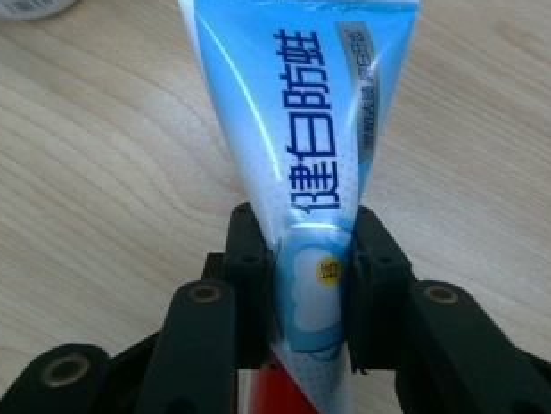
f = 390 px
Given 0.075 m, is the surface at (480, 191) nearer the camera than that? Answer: No.
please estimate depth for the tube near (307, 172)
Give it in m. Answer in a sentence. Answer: The tube near (307, 172) has a depth from the camera of 0.079 m.
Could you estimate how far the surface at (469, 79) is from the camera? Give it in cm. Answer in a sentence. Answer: Seen from the camera, the surface at (469, 79) lies at a depth of 16.4 cm.
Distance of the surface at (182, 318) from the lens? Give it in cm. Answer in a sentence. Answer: Along the camera's viewing axis, the surface at (182, 318) is 6.4 cm out.
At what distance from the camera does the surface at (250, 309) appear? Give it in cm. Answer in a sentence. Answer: In this image, the depth of the surface at (250, 309) is roughly 7.8 cm.
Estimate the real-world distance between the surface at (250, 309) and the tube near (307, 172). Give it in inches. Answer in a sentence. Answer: In the real scene, the surface at (250, 309) and the tube near (307, 172) are separated by 1.2 in, point to point.
